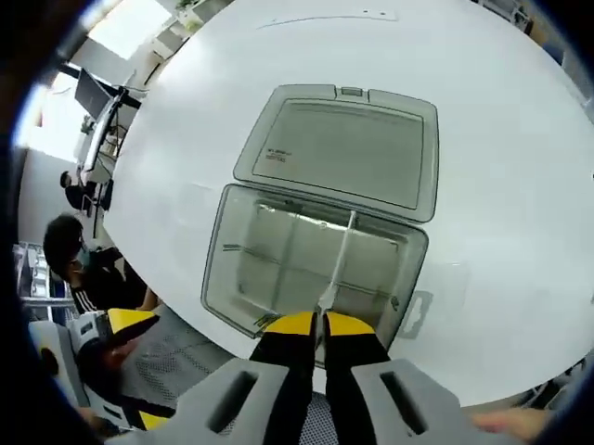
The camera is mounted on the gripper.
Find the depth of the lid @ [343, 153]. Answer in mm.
153 mm
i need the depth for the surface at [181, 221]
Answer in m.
0.225 m
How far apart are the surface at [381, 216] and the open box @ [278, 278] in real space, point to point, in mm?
111 mm
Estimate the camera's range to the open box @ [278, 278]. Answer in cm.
18.0 cm
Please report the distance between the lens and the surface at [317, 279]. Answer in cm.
17.1 cm
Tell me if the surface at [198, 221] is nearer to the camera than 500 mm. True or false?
true
